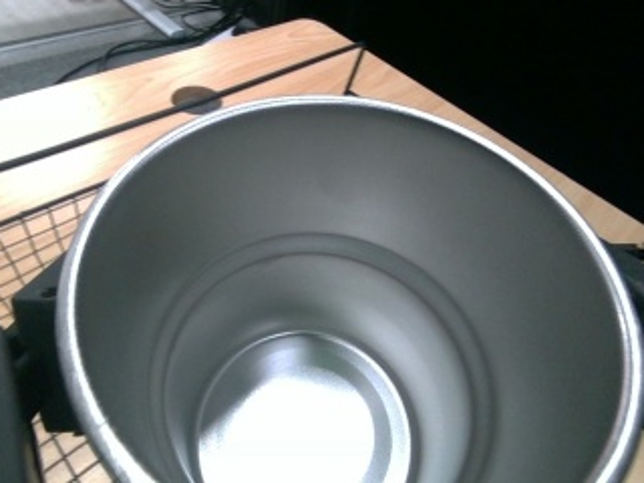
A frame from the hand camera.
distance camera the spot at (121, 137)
15.0 inches
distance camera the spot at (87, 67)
60.0 inches
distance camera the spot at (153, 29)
68.6 inches
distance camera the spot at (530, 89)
38.2 inches
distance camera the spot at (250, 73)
19.0 inches
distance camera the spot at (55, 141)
14.2 inches
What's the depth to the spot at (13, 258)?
11.2 inches
